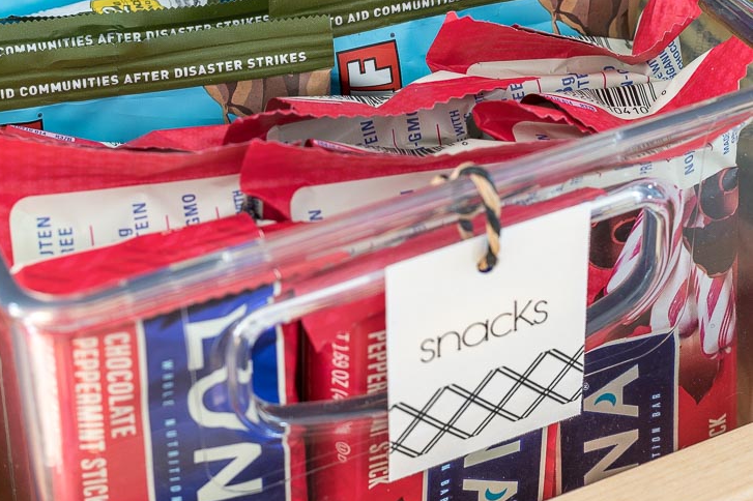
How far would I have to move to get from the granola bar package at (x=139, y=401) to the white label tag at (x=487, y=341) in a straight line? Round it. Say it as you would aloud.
Nine centimetres.
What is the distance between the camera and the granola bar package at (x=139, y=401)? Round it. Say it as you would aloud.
Fifty-two centimetres.
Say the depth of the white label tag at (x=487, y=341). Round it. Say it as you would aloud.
Fifty-four centimetres.
